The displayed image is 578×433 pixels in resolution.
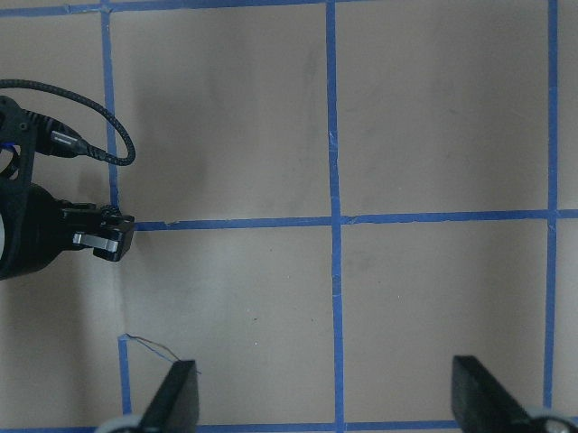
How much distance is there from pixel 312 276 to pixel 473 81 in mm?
275

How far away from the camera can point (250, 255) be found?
47.2 cm

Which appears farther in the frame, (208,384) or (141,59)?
(208,384)

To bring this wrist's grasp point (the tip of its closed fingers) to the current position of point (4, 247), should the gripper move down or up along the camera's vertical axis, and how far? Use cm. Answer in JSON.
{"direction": "up", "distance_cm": 3.6}

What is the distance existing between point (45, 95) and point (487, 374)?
0.501 metres

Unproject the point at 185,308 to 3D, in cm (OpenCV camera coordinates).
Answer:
(-12.0, 10.4, 47.8)

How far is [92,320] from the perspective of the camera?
0.481 meters

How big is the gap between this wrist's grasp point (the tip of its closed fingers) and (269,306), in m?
0.321

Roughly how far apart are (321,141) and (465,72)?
0.558 feet

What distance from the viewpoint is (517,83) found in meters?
0.451

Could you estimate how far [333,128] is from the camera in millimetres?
458

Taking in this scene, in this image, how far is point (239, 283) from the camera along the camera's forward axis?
1.557 feet

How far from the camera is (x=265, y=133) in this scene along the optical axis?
1.509ft

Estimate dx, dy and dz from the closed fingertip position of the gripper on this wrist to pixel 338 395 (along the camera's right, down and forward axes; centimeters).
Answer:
(4.3, 14.9, 32.4)

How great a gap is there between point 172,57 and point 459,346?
453 millimetres

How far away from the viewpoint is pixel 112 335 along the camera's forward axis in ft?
1.581

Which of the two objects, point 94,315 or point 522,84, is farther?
point 94,315

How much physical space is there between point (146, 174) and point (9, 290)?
210 mm

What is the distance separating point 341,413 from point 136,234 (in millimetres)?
311

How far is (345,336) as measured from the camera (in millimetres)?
478

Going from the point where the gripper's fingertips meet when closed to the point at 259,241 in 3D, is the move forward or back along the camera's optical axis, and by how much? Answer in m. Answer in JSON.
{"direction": "forward", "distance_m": 0.310}

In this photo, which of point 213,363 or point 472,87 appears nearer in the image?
point 472,87

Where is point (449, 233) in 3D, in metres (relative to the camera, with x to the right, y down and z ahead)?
(0.176, 0.018, 0.466)

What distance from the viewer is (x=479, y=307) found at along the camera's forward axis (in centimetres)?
47.2

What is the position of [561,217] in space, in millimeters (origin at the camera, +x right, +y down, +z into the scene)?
(299, 1, 462)
